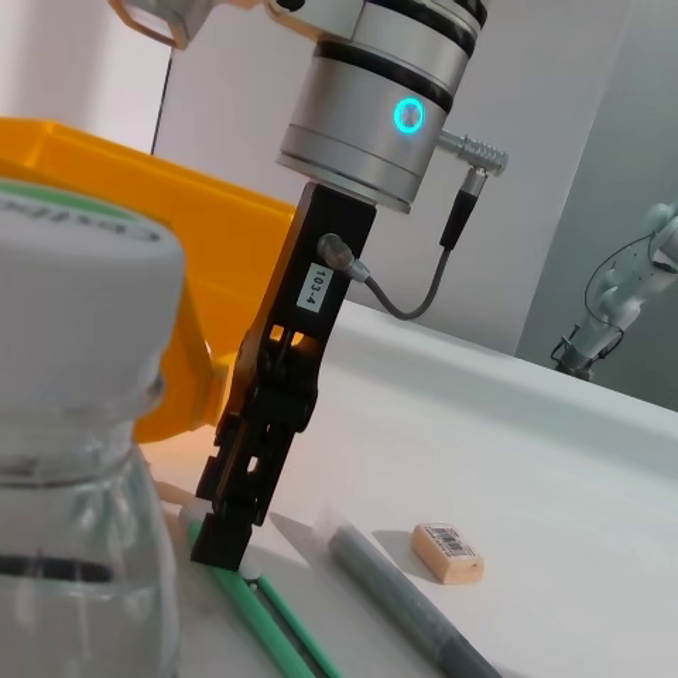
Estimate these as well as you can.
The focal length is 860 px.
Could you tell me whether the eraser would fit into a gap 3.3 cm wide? Yes.
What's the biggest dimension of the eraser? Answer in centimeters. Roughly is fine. Tip to tip, the eraser measures about 4 cm.
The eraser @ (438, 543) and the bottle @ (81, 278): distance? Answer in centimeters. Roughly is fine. distance from the eraser @ (438, 543) to the bottle @ (81, 278) is roughly 33 cm
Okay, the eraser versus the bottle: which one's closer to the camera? Looking at the eraser and the bottle, the camera sits closer to the bottle.
